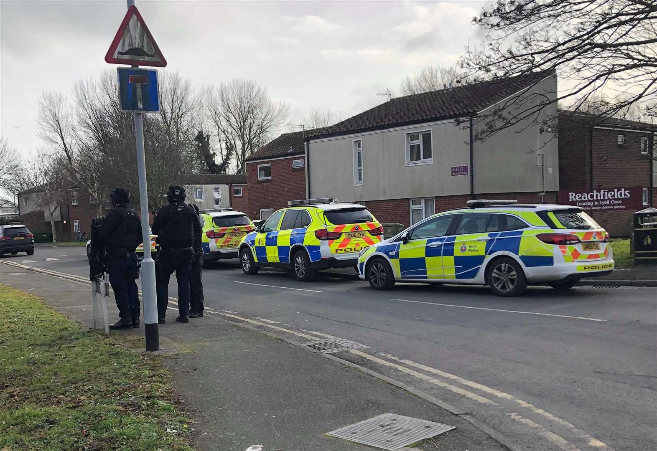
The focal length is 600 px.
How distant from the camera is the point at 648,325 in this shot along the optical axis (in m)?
7.68

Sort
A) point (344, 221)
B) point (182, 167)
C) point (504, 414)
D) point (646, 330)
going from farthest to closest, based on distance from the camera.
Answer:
1. point (182, 167)
2. point (344, 221)
3. point (646, 330)
4. point (504, 414)

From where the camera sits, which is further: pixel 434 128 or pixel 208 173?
pixel 208 173

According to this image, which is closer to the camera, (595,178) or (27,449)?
(27,449)

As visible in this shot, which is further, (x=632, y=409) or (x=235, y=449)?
(x=632, y=409)

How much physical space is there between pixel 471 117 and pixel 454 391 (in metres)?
17.1

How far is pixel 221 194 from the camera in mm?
57188

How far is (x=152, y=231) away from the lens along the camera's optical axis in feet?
27.4

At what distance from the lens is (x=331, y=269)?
1655 centimetres

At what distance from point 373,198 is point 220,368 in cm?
2103

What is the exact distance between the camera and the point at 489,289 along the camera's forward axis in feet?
38.4

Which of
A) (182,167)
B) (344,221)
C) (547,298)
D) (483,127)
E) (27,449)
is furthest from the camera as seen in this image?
(182,167)

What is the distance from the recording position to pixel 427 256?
11531 millimetres

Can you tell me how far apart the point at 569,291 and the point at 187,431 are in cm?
873

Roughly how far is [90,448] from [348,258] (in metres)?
10.3

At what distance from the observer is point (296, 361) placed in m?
6.20

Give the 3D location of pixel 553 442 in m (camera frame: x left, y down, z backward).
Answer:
(-1.52, 1.47, -4.04)

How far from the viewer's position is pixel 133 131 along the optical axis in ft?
110

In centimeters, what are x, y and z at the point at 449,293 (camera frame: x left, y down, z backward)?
(-230, 130, -1143)

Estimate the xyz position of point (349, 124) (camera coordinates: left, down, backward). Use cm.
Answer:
(-99, -483, -2853)

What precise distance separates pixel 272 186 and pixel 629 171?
58.1 ft

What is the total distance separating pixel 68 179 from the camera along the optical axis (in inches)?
2071

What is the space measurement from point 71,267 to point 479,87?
16.2 metres
